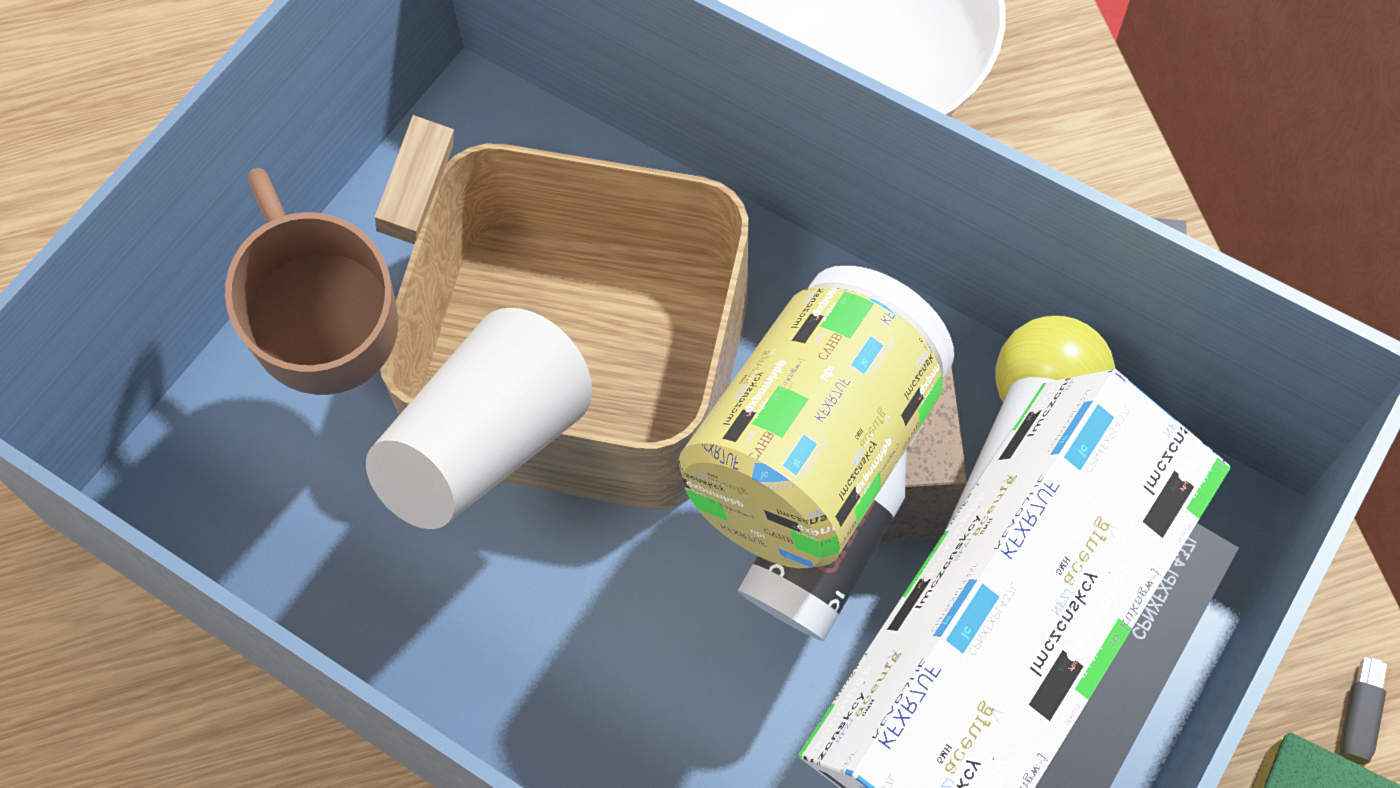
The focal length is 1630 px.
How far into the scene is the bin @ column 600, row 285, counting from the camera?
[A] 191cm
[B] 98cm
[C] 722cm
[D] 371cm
[B]
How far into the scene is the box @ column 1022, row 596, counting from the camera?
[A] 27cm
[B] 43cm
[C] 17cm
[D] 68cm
[D]
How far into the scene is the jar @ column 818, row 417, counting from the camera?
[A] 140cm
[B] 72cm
[B]
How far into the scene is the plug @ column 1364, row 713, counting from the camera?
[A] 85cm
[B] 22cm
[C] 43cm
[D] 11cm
[A]
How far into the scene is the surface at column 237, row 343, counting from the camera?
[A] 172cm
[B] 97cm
[B]
